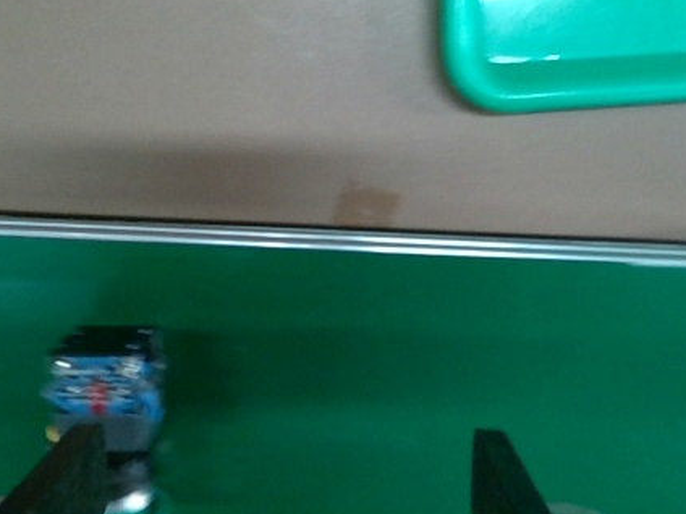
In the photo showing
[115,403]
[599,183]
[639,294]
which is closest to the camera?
[115,403]

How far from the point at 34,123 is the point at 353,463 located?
0.213 meters

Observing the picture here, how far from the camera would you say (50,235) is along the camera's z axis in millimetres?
236

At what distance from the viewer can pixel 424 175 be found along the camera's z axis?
1.000ft

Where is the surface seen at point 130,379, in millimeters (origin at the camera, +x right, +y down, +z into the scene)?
(-76, 43, 224)

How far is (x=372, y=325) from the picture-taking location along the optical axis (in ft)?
0.824

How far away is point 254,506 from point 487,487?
0.534 feet

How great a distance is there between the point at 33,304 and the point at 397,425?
0.153m

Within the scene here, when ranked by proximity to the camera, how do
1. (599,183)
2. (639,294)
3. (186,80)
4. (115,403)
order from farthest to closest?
1. (599,183)
2. (186,80)
3. (639,294)
4. (115,403)

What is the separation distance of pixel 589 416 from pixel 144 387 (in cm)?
18.0

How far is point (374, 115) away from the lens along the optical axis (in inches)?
11.62

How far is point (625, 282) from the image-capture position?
25.1 centimetres

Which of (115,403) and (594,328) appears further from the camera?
(594,328)

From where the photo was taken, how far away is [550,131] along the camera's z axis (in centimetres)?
30.1

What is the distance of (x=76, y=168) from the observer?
29.7 centimetres

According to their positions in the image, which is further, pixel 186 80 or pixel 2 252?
pixel 186 80

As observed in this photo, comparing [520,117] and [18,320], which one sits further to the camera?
[520,117]

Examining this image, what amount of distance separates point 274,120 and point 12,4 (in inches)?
5.09

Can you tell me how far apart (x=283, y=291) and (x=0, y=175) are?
16.0 centimetres

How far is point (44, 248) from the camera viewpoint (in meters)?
0.236

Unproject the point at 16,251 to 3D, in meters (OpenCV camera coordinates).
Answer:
(-0.124, -0.002, 0.236)

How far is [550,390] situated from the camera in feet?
0.862

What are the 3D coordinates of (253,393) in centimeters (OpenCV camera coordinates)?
(-3.6, 5.5, 25.7)
